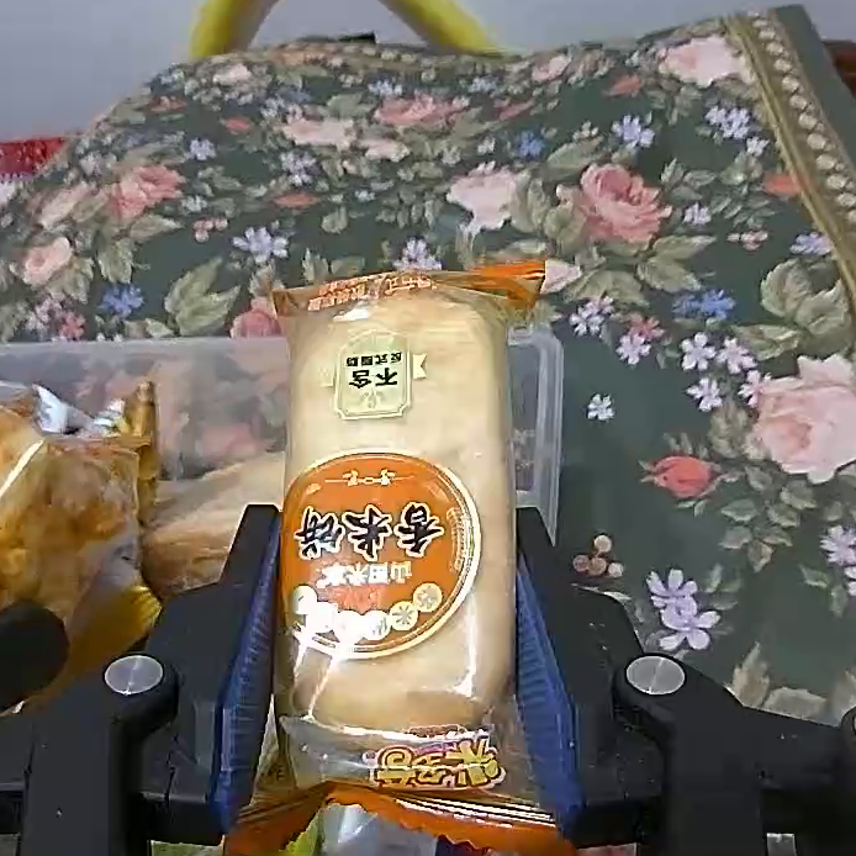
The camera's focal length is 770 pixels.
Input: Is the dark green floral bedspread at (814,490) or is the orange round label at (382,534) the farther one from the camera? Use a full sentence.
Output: Of the dark green floral bedspread at (814,490) and the orange round label at (382,534), the one farther from the camera is the dark green floral bedspread.
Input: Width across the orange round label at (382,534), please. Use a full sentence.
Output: The real-world width of the orange round label at (382,534) is close to 28 mm.
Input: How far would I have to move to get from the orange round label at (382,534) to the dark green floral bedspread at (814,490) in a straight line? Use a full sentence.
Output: Taking depth into account, the orange round label at (382,534) and the dark green floral bedspread at (814,490) are 184 mm apart.
